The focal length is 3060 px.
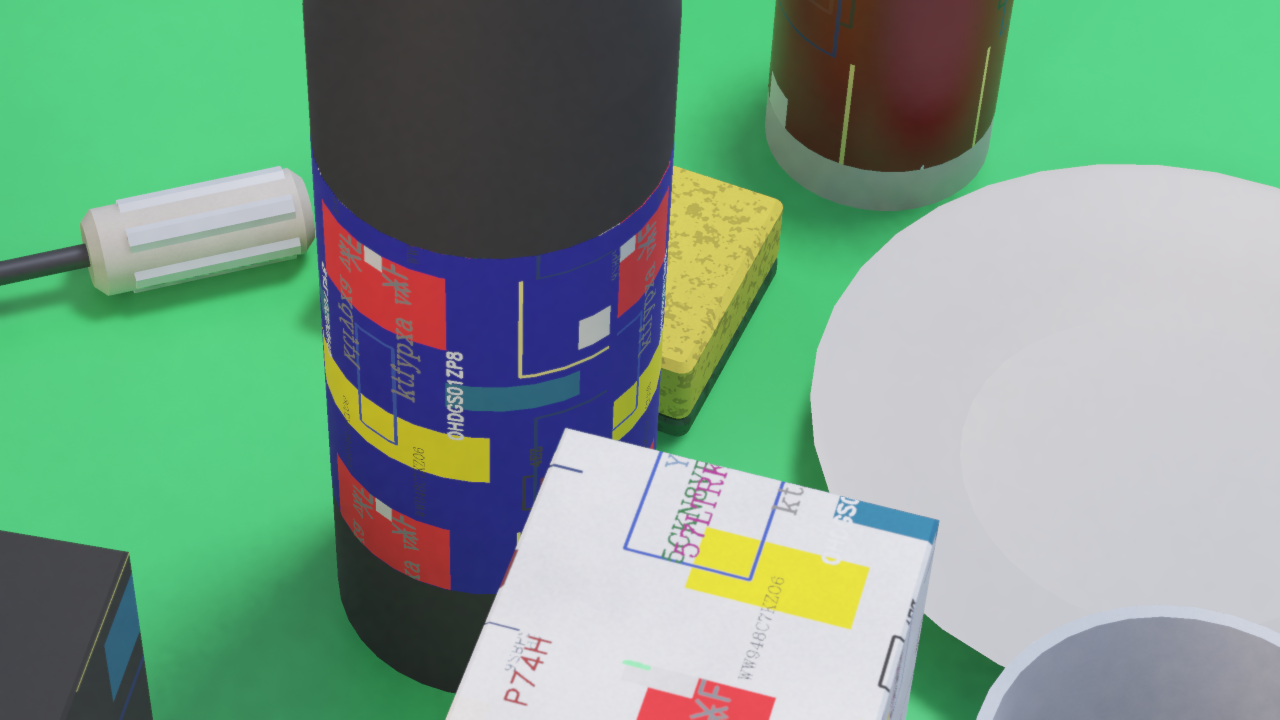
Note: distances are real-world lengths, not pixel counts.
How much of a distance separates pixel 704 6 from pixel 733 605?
0.408 meters

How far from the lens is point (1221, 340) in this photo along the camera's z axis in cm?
80.6

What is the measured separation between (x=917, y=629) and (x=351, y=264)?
6.29 inches

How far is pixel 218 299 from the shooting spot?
2.655 ft

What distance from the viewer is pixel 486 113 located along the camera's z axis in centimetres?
58.7

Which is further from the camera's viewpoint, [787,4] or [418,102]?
[787,4]

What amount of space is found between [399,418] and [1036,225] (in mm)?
226

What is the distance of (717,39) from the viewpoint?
884mm

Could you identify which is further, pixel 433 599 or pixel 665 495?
pixel 433 599

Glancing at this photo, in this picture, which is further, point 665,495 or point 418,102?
point 418,102

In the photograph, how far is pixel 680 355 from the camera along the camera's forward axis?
76.5 centimetres

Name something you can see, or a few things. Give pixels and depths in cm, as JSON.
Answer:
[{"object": "screwdriver", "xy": [183, 234], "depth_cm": 79.4}]

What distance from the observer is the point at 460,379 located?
0.643 meters

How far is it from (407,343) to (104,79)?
0.258 m

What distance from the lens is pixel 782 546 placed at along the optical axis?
0.520 metres

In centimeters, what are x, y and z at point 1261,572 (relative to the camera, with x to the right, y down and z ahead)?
(15.3, 5.2, 75.5)

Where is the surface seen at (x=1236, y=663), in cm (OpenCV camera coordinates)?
(12.1, 6.2, 62.3)

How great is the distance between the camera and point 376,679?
2.391ft
